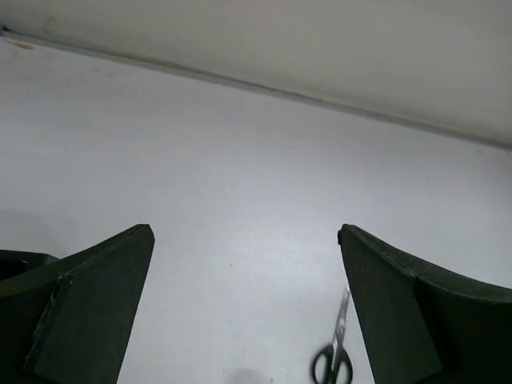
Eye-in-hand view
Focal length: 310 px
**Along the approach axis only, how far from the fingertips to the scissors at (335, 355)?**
That'd be 1.1 in.

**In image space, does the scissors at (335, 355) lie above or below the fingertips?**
In the photo, the scissors at (335, 355) is below the fingertips.

